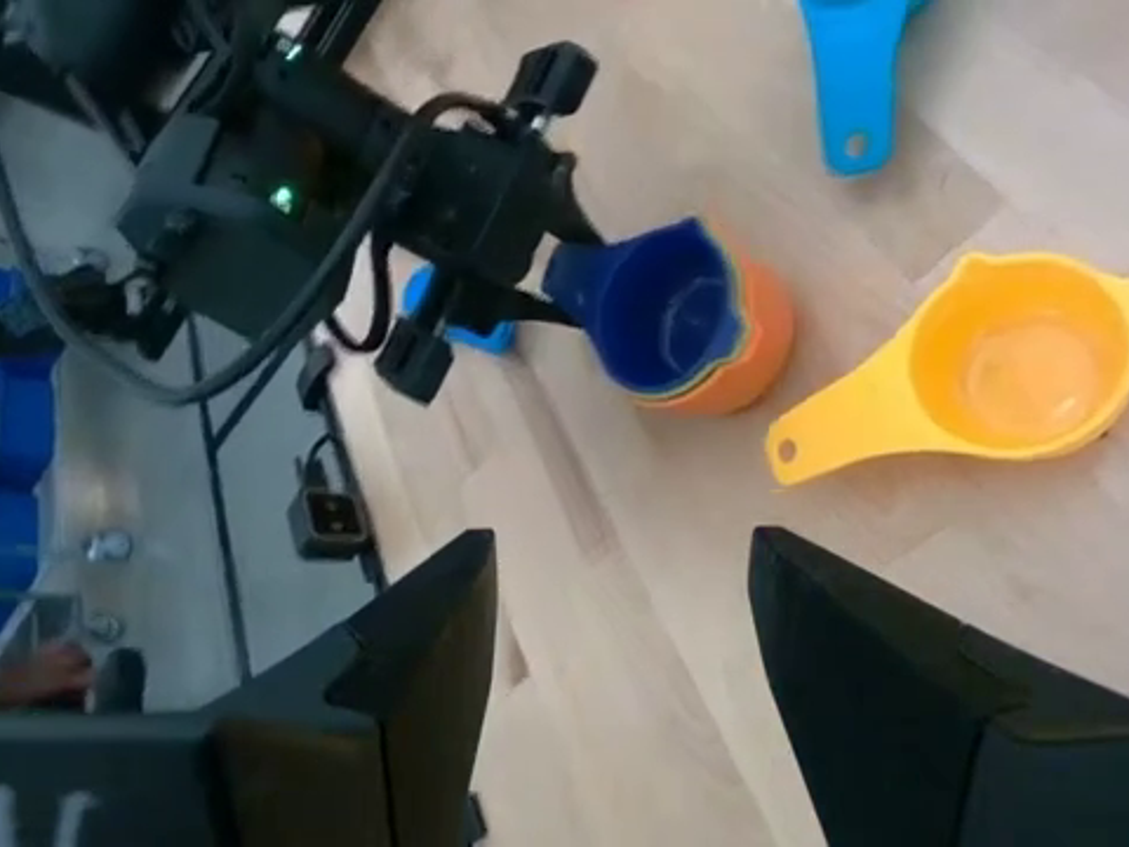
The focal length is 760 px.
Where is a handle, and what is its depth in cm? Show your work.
Pixel: (859, 422)
Opposite edges: (774, 475), (914, 398)
Apparent size = √((914 − 774)² + (475 − 398)²) = 160 px
Physical size ≈ 6.5 cm
Depth = focal length × physical size / apparent size = 760 × 6.5 / 160 = 30.9 cm
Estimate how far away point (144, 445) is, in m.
3.204
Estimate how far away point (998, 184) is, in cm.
30.4
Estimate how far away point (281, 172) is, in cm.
26.2
